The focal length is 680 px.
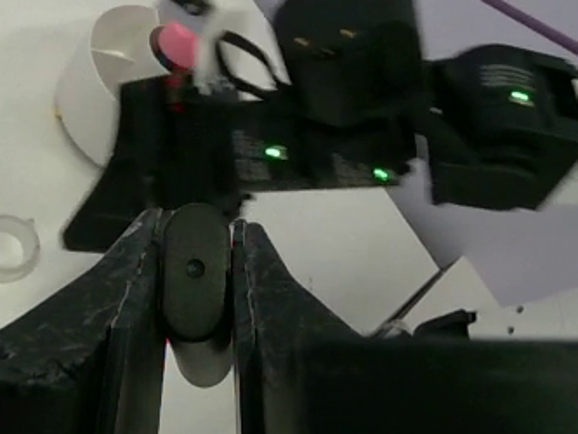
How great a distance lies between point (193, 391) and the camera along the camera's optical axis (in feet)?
1.899

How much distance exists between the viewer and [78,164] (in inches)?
23.76

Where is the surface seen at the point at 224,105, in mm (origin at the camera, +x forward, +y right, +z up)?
(379, -36, 63)

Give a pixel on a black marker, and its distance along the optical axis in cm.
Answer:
(195, 276), 11.6 cm

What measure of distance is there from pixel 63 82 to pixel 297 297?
543mm

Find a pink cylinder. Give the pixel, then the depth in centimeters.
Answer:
(174, 44), 55.2 centimeters

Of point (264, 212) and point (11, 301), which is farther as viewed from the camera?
point (264, 212)

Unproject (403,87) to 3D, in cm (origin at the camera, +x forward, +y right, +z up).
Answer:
(32.9, 5.4, 6.2)

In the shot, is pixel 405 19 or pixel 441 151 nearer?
pixel 405 19

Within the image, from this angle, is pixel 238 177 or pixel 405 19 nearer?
pixel 405 19

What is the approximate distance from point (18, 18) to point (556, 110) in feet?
1.660

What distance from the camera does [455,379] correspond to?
3.5 cm

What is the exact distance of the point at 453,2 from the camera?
0.808m

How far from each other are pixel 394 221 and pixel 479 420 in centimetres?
85.5

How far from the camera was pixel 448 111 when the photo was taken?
1.172 ft

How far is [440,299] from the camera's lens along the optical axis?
2.772 ft

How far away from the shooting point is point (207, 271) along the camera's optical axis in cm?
11.6

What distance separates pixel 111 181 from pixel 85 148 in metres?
0.223

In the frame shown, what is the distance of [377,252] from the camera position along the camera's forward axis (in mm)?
825
